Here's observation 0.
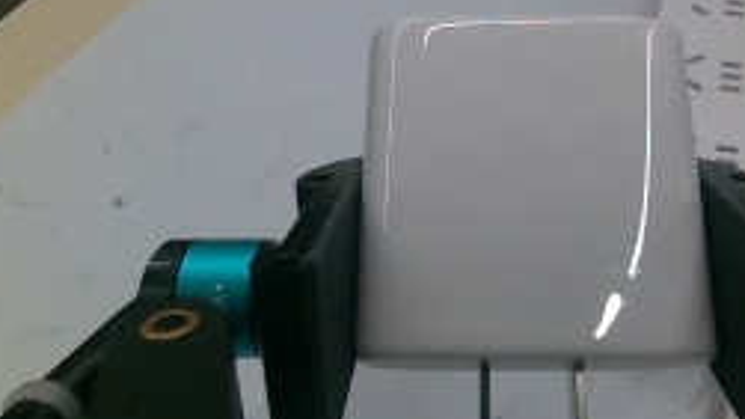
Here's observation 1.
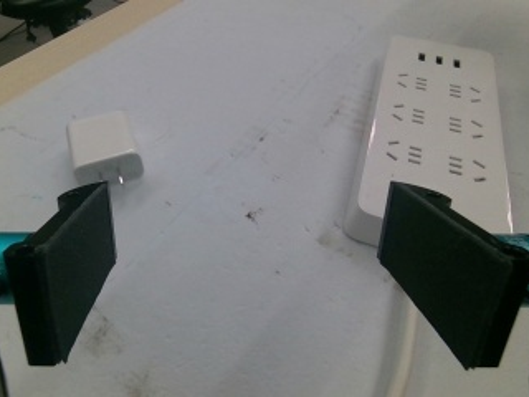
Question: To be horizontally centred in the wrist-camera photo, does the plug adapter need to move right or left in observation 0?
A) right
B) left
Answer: B) left

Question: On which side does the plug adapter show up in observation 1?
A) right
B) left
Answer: B) left

